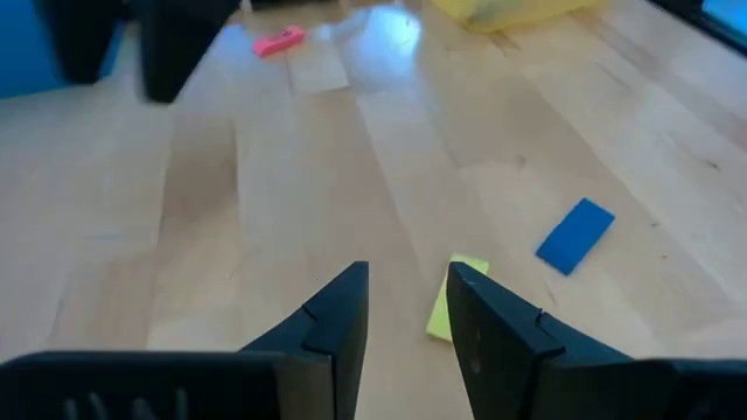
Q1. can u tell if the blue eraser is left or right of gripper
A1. right

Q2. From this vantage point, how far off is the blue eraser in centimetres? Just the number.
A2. 20.4

